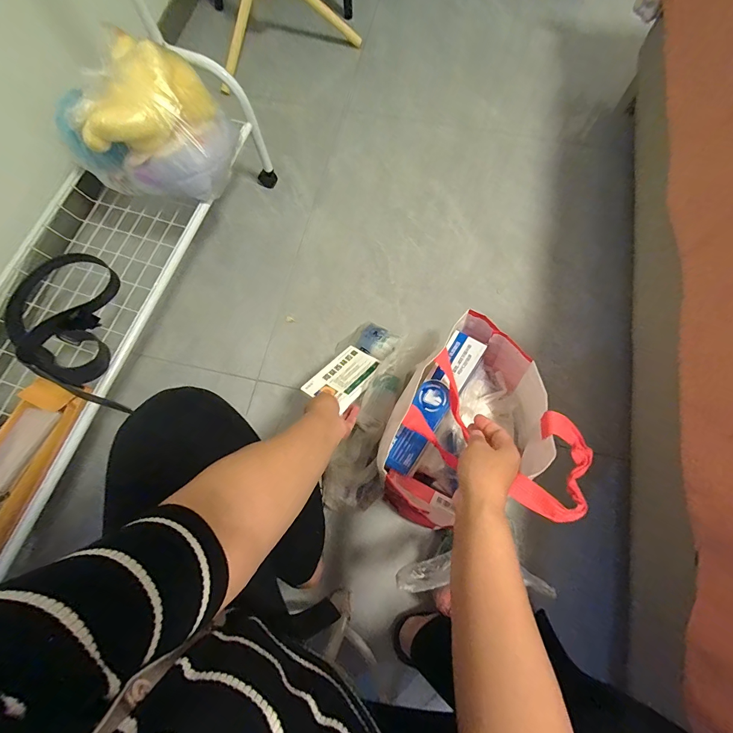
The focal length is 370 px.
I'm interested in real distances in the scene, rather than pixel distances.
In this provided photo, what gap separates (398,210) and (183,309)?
23.11 inches

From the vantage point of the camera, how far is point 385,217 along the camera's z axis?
0.927 meters

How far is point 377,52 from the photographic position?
1288mm

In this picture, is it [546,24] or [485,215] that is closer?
[485,215]

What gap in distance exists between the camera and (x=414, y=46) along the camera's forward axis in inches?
50.54

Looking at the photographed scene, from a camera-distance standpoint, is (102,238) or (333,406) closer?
(333,406)

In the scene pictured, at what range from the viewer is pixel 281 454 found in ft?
1.282

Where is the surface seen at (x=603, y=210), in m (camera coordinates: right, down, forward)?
(0.597, -0.392, 0.921)

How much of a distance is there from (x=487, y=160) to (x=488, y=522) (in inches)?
38.88

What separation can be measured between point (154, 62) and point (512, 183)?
0.818 m

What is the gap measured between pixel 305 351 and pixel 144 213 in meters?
0.442

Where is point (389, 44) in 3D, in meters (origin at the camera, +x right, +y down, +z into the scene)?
(0.081, -1.133, 1.285)

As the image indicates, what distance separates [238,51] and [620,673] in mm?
1621

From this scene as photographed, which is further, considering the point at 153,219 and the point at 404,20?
the point at 404,20

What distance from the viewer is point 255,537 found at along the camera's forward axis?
1.035 ft

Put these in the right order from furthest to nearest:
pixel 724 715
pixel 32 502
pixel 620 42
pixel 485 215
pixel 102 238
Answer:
pixel 620 42 → pixel 485 215 → pixel 102 238 → pixel 32 502 → pixel 724 715

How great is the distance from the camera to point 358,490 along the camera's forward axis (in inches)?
25.84

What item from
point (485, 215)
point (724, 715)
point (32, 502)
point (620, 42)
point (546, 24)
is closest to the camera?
point (724, 715)

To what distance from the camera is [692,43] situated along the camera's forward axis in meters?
0.638

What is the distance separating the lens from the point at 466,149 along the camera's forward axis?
3.342ft

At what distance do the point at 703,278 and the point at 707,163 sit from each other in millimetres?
190

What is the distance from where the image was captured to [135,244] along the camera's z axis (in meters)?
0.759

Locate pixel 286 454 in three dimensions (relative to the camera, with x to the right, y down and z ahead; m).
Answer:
(-0.087, 0.094, 0.394)
